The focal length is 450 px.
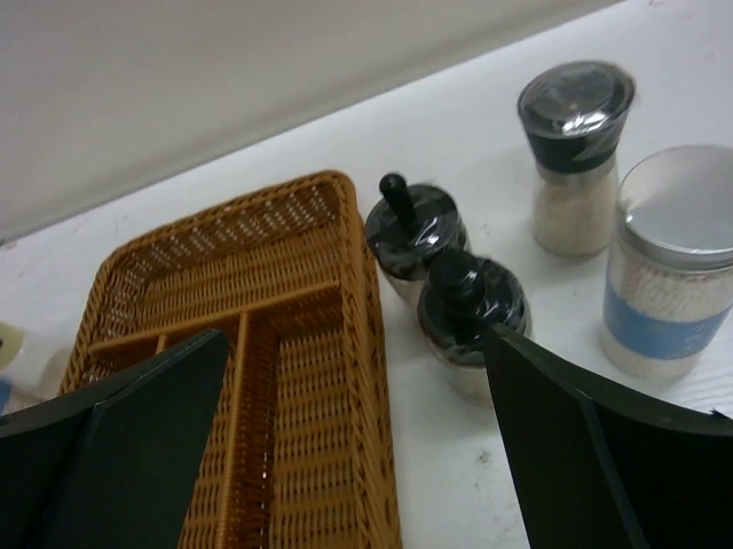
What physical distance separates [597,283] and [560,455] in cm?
28.0

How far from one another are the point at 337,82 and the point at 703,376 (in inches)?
18.76

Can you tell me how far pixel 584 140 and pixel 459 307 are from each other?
121 millimetres

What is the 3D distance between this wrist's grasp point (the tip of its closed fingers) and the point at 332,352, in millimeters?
243

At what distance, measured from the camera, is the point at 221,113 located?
575mm

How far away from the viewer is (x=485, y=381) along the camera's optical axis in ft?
0.892

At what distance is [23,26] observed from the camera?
46.2 centimetres

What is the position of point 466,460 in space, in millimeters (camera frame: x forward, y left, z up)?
(306, -67, -124)

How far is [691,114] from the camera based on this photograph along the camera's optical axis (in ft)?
1.239

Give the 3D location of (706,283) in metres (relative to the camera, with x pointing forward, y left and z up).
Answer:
(0.186, -0.141, -0.002)

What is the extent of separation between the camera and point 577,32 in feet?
1.576

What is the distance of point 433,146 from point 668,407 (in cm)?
42.5

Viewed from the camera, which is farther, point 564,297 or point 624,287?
point 564,297

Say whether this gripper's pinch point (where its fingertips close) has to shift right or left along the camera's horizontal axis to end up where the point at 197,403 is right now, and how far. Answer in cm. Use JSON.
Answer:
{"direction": "left", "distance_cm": 4.2}

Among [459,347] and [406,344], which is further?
[406,344]

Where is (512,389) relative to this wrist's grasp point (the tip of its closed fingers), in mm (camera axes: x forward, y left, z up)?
(-30, -43, -10)

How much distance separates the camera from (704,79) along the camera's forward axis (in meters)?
0.391

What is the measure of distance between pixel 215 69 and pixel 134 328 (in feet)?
1.015

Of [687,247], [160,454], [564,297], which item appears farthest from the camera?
[564,297]

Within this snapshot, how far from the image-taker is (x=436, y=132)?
1.578 feet

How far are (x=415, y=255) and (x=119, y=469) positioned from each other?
209 mm

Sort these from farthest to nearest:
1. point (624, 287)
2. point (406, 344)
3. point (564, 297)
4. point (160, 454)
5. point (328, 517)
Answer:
point (406, 344), point (564, 297), point (328, 517), point (624, 287), point (160, 454)

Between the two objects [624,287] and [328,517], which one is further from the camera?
[328,517]

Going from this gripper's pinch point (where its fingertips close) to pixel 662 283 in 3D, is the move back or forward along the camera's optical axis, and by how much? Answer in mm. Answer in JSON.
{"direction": "forward", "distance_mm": 48}

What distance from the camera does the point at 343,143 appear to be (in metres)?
0.529

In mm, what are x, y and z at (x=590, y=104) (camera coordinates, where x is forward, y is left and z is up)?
(251, -125, 98)

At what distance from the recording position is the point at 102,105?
0.549 meters
